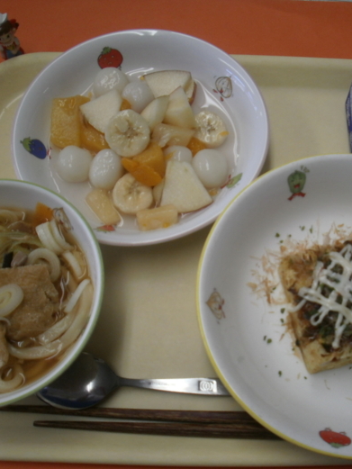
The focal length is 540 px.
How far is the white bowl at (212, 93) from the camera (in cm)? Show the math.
Opposite edges: (12, 136), (268, 136)
True size parallel to the image plane ≈ 17.1 cm
Apparent size = 268 - 12 = 256 px
Distance from the camera = focal length * true size / apparent size = 540 * 17.1 / 256 = 36.1 cm
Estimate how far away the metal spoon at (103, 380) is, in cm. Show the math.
Opposite edges: (39, 398), (220, 380)
True size parallel to the image plane ≈ 10.8 cm
Apparent size = sqrt((220 - 39)^2 + (398 - 380)^2) = 182 px
Distance from the camera = focal length * true size / apparent size = 540 * 10.8 / 182 = 32.0 cm
